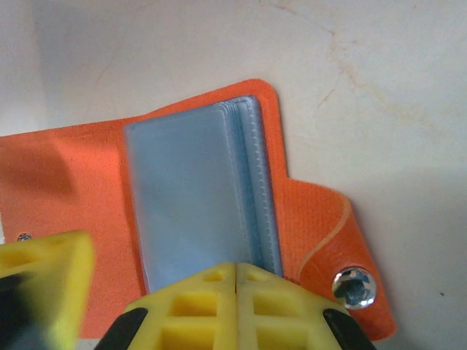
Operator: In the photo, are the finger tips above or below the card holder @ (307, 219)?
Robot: below
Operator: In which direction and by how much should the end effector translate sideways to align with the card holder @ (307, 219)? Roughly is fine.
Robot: right by 2 cm
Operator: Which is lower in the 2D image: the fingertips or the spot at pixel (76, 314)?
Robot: the spot at pixel (76, 314)
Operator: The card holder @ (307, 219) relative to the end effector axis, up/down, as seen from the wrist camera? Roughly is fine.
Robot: up by 3 cm
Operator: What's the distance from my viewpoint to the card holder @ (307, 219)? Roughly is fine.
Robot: 8 cm
